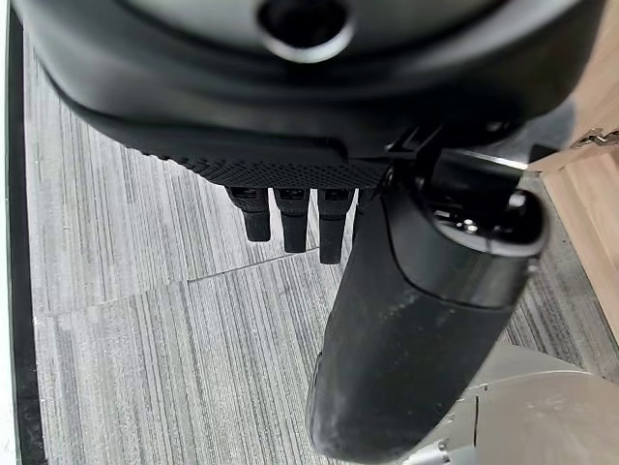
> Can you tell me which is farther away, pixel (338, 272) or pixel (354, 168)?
Pixel (338, 272).
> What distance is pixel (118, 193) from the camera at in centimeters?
Approximately 73.7 cm.
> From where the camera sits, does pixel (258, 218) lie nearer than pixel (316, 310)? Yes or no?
Yes.
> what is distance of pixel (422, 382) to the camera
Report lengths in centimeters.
Approximately 6.7 cm.
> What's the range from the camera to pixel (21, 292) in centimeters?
Approximately 63.7 cm.
